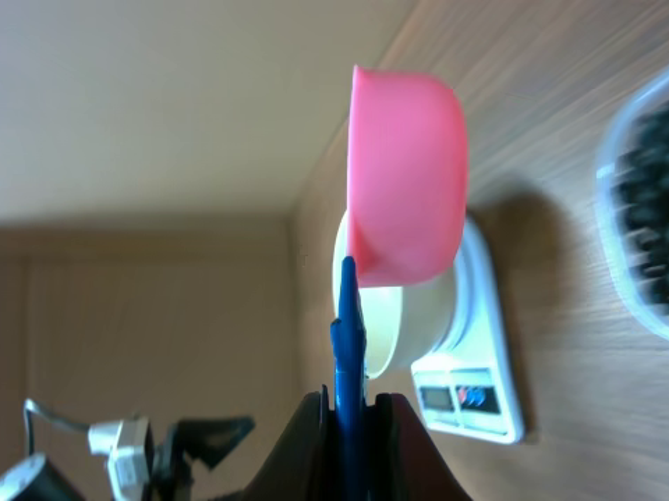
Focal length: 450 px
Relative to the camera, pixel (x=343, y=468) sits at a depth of 7.5 cm.
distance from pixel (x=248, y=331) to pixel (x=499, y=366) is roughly 86.5 cm
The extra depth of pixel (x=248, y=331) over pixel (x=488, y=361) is 77.7 cm.
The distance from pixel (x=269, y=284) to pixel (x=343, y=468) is 112.5 cm.
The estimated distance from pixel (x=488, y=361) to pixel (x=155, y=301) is 92.8 cm.
